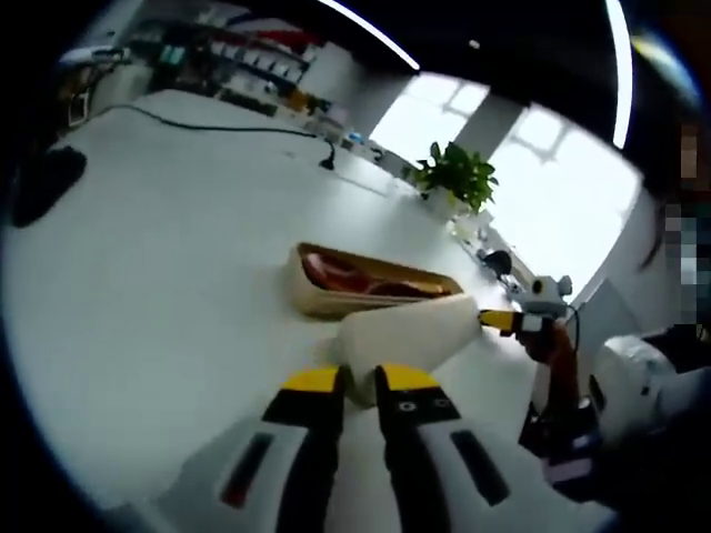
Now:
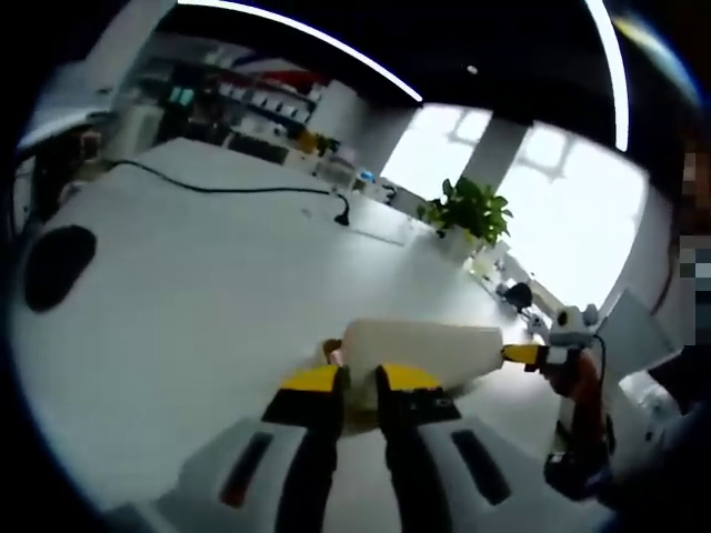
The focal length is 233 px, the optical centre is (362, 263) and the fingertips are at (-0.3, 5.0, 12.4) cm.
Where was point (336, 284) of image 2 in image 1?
[318, 224]
